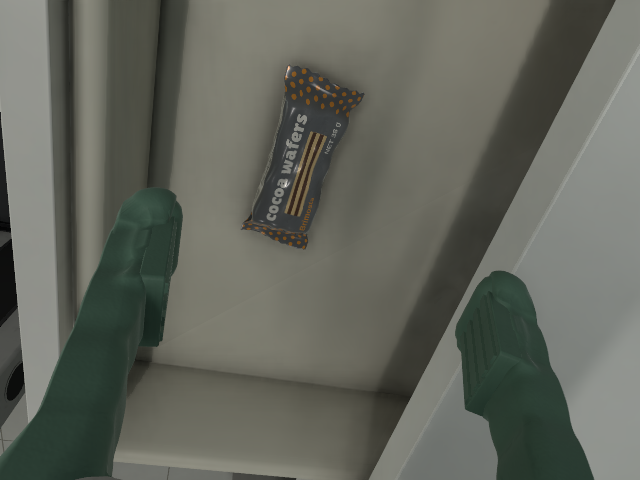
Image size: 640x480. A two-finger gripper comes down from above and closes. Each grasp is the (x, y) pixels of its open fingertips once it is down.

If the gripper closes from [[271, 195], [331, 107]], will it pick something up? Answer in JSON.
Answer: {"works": false, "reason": "too_narrow"}

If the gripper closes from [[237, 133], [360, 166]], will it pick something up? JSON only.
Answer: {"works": true}

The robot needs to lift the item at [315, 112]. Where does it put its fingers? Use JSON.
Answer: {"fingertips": [[253, 150], [338, 176]]}

